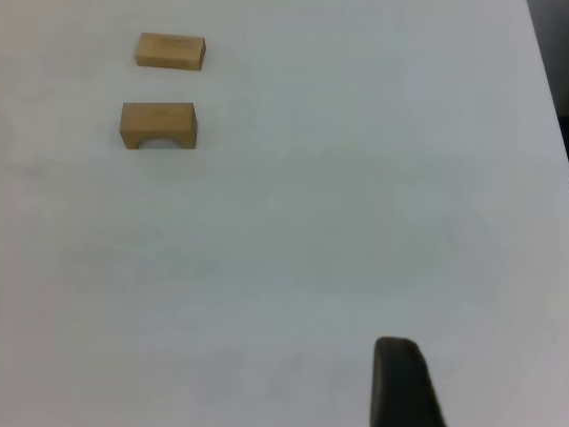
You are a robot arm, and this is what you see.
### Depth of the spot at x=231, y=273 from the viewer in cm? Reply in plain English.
The spot at x=231, y=273 sits about 50.9 cm away.

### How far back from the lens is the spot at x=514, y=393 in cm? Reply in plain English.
Looks like 47.0 cm.

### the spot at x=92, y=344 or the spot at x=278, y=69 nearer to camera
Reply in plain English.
Closer: the spot at x=92, y=344

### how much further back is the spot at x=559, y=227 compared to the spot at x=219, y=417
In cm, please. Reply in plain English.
Around 8.0 cm, I think.

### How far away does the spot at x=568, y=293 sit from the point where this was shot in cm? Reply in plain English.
Around 50.9 cm.

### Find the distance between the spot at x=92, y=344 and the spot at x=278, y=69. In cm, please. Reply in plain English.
Roughly 30.4 cm.

